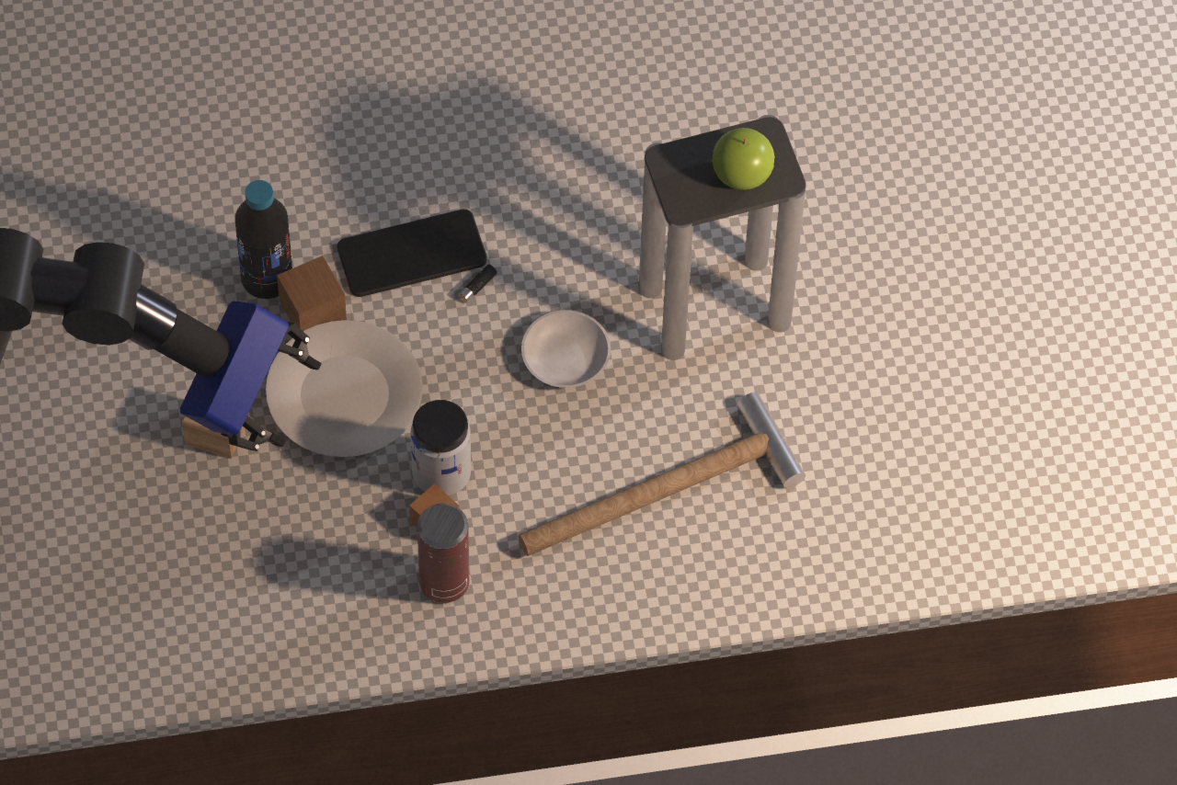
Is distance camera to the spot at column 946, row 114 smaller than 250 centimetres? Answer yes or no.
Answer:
no
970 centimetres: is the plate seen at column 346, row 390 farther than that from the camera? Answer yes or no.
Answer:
no
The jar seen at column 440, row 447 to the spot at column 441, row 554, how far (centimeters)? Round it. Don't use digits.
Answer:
thirteen centimetres
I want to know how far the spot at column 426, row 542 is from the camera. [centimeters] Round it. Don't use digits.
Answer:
four hundred sixty-six centimetres
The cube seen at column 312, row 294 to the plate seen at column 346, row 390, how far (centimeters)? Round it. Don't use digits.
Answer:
eleven centimetres
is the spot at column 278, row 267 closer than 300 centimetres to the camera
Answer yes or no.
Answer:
no
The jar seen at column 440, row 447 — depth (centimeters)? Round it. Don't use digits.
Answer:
four hundred seventy-four centimetres
